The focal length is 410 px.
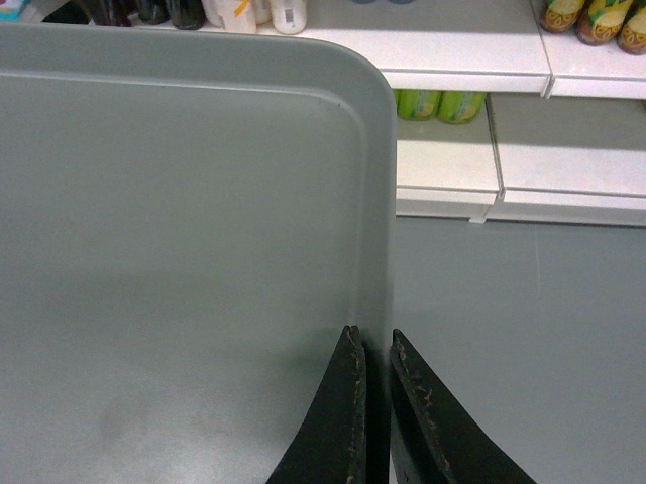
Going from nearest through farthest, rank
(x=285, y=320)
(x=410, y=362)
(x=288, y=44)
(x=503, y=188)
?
1. (x=410, y=362)
2. (x=285, y=320)
3. (x=288, y=44)
4. (x=503, y=188)

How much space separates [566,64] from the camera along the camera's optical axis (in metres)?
0.71

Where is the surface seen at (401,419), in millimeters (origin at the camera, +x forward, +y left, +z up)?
(73, -13, -31)

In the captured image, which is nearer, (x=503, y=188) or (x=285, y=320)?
(x=285, y=320)

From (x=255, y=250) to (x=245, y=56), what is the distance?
0.07 meters

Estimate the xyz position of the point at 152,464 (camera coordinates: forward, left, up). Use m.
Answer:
(0.093, 0.041, -0.050)

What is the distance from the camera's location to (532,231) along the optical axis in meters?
1.00

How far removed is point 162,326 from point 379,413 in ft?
0.20

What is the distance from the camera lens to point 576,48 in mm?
729

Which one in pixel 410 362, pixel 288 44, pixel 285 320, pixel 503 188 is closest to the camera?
pixel 410 362

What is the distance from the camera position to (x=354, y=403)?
0.236 feet

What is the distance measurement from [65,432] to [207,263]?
2.07 inches

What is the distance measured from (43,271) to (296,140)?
8.6cm

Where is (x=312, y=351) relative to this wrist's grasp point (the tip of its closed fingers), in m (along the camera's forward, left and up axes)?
(0.002, 0.014, -0.004)

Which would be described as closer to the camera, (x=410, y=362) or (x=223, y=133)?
(x=410, y=362)

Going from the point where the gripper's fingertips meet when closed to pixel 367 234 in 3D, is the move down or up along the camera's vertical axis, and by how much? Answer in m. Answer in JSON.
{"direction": "up", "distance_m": 0.027}

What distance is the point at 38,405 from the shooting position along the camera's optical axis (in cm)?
10.1

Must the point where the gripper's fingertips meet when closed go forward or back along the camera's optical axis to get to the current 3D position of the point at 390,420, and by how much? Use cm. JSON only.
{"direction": "back", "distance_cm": 2.0}

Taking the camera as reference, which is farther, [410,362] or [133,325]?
[133,325]

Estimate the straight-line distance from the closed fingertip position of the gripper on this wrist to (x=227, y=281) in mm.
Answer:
41

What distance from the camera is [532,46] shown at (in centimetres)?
73.4

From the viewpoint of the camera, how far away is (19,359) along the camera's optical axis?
106 millimetres

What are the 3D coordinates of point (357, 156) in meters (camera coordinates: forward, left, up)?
(0.137, -0.009, 0.031)

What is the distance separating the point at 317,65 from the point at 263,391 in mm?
106

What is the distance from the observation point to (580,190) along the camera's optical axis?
878mm

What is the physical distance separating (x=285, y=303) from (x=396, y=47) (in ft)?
2.47

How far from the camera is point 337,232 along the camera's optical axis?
0.12 m
